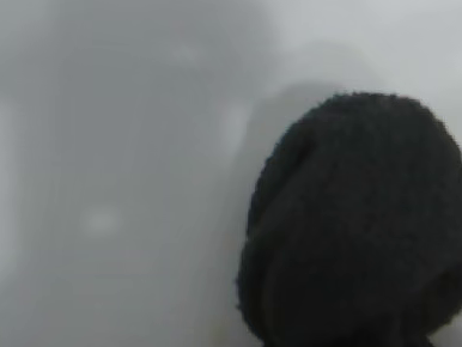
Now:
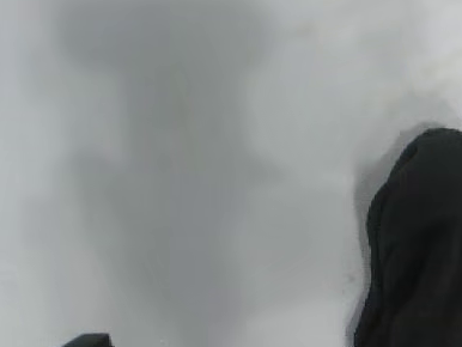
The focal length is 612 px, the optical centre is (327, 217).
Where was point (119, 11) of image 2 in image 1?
[83, 111]
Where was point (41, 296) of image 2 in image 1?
out of view
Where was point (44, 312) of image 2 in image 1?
out of view
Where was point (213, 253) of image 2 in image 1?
out of view
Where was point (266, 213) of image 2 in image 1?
out of view
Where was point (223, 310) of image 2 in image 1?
out of view
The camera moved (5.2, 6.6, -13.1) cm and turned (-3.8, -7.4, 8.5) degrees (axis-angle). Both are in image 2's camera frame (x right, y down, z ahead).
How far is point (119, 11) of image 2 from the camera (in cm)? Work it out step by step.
Same point in image 1: (83, 111)
Lens distortion: small
Without the rotation = (83, 111) rotated by (3.8, 7.4, -8.5) degrees = (153, 105)
Parallax in y = 105 - 11 = 94 px
Pixels from centre = 105 - 217 = -112 px
Depth = (focal length * move down - pixels from centre * move ahead) / parallax = (612 * 6.6 - (-112) * (-13.1)) / 94 = (4039.2 - 1467.2) / 94 = 2572 / 94 = 27.4 cm
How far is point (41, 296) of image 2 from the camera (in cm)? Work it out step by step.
Same point in image 1: out of view, so can't triangulate
Depth by eye: about 29.7 cm
